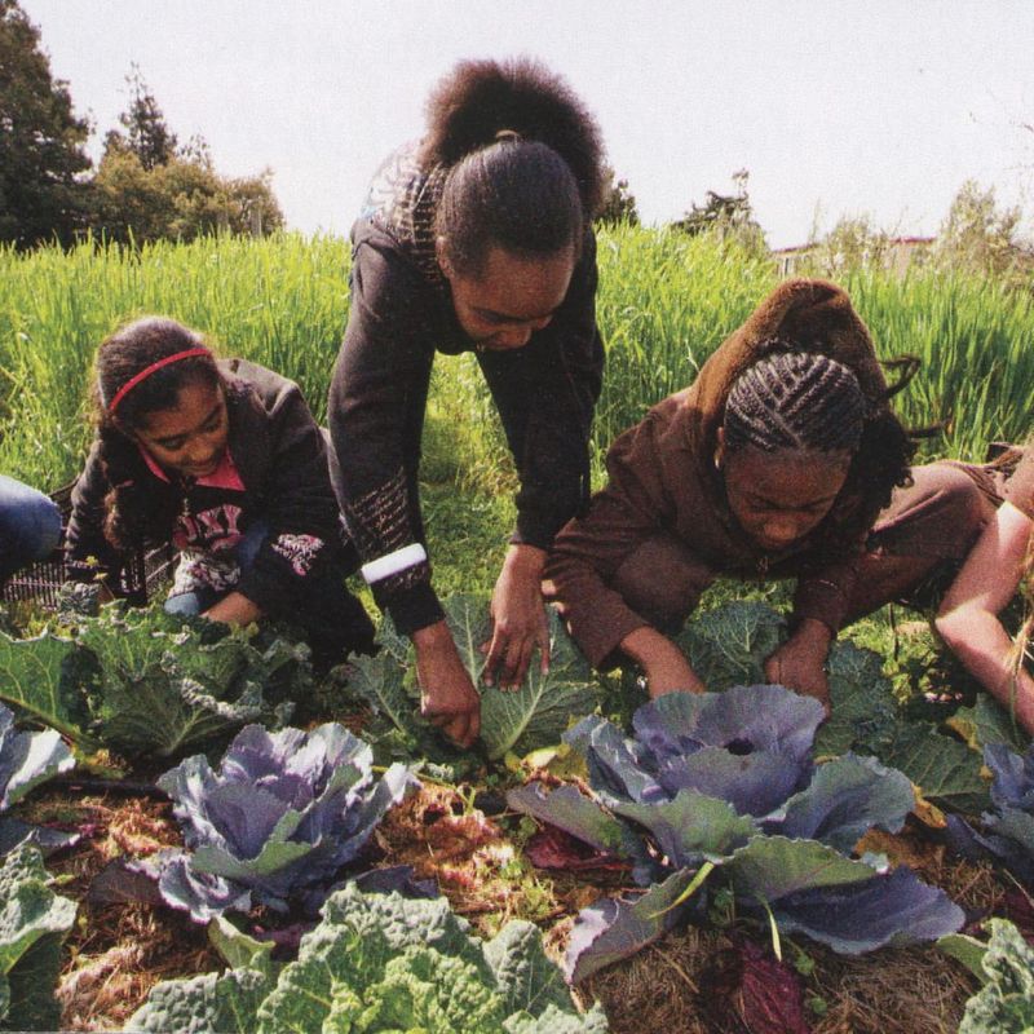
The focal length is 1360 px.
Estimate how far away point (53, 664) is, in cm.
145.2
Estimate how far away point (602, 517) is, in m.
1.678
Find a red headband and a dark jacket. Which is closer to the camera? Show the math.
Red headband: at (150, 371), depth ≈ 167.5 cm
Dark jacket: at (403, 375), depth ≈ 146.9 cm
Compare the depths: 146.9 < 167.5
Closer: dark jacket
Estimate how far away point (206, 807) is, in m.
1.265
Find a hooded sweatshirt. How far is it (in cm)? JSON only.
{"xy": [697, 489], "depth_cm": 161.2}
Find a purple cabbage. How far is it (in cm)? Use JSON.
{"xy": [738, 825], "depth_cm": 118.4}
